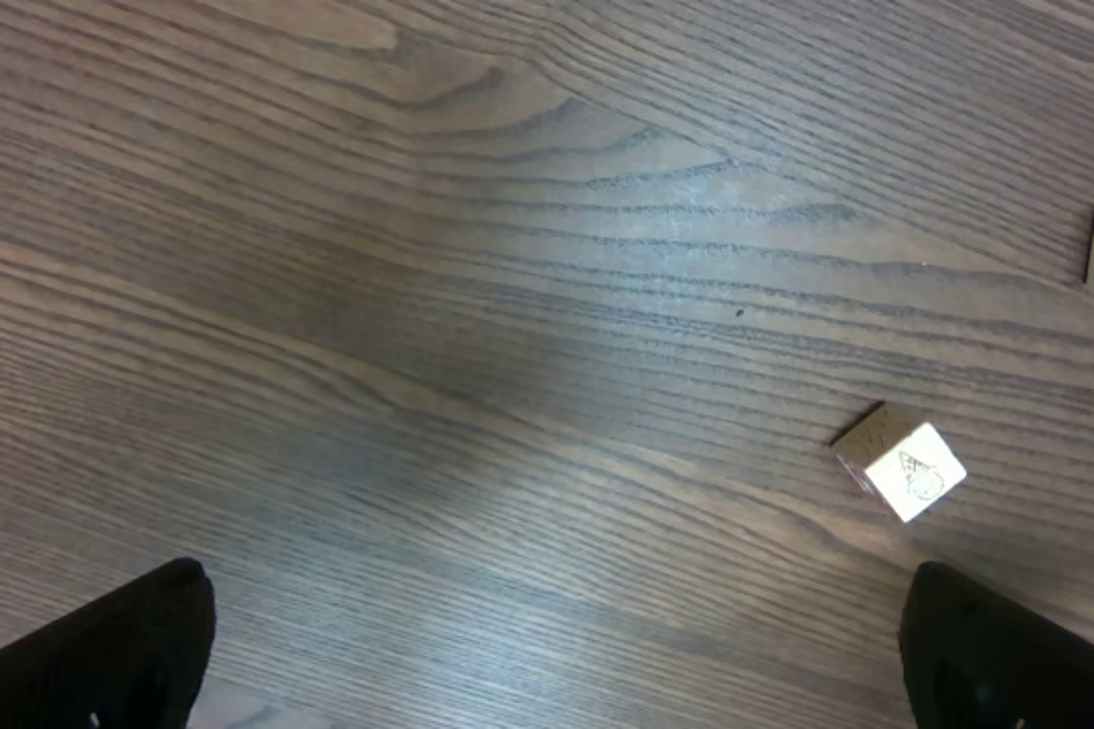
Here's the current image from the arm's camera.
width of the block at 898,458 in scene: 34mm
depth at the block at 898,458: 248mm
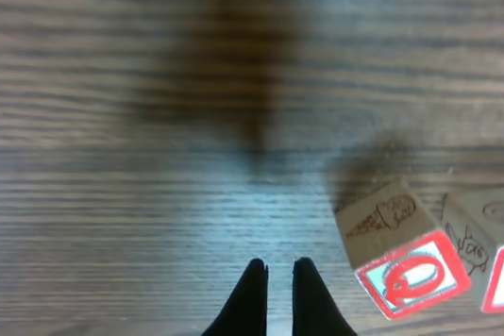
width of the red-bordered block at 416,277 in scene: 29mm
depth at the red-bordered block at 416,277: 96mm
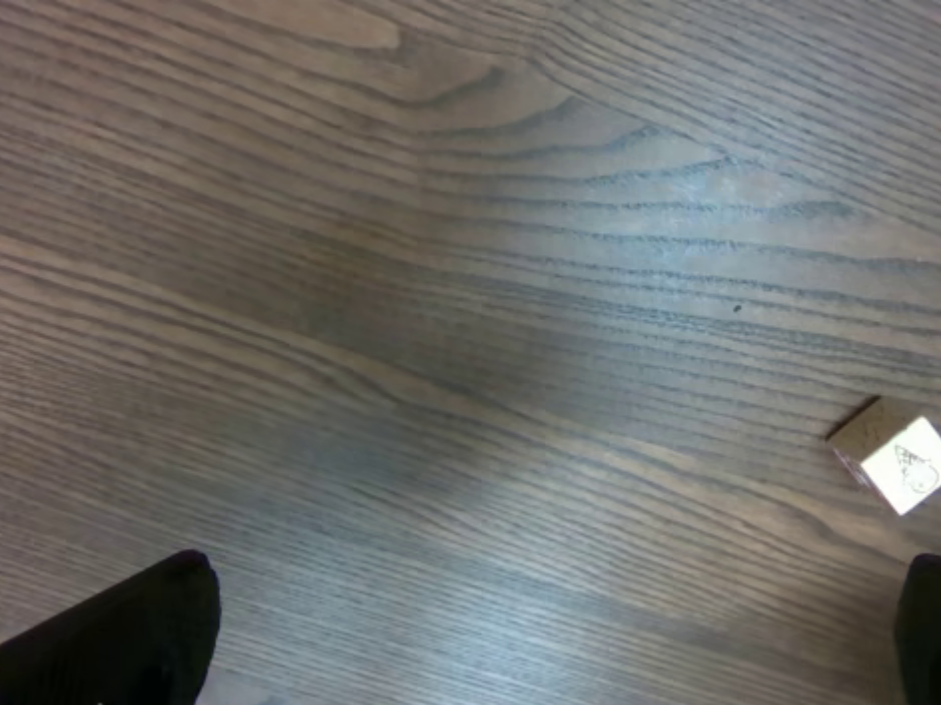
depth at the block at 894,452: 248mm
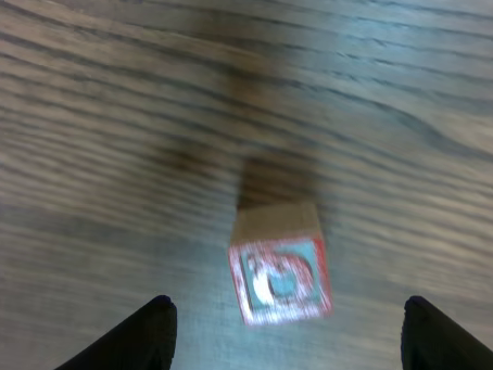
depth at the block at 276,244: 105mm
